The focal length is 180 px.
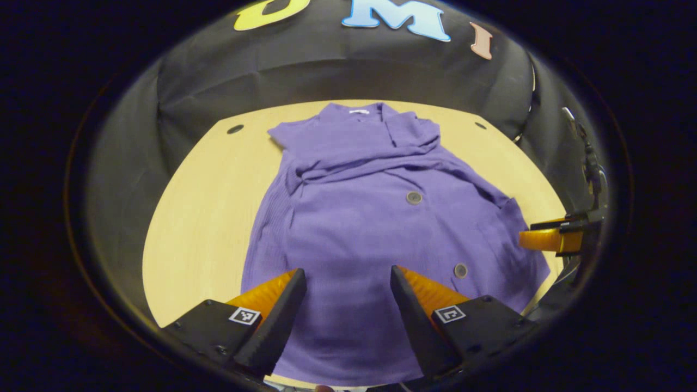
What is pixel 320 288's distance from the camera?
160mm

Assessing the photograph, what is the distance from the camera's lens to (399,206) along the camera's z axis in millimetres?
229

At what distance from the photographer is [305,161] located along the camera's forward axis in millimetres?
254

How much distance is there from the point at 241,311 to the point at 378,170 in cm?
26.1

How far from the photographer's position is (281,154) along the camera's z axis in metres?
0.329

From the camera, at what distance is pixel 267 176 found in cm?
28.9

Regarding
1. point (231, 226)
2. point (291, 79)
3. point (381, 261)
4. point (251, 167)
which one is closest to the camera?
point (381, 261)

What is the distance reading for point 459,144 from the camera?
0.379m

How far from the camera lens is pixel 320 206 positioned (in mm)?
229

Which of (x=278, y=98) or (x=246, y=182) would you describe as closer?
(x=246, y=182)

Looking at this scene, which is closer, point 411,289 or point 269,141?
point 411,289

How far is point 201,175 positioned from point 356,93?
593 millimetres

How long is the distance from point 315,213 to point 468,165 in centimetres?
29.6

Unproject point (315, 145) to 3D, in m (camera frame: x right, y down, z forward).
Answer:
(-0.060, -0.116, 0.304)

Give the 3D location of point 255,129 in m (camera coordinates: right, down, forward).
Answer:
(-0.274, -0.238, 0.424)

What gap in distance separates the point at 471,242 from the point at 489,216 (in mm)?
78

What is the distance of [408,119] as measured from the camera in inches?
13.96

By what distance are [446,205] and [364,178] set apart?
13.3 cm

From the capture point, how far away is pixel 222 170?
307mm

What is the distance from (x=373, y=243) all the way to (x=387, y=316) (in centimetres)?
9.7

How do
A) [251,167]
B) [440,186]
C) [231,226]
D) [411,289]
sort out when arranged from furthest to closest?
[251,167] > [440,186] > [231,226] > [411,289]

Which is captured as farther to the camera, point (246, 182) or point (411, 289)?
point (246, 182)

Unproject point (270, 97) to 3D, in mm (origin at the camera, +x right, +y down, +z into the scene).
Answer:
(-295, -443, 509)
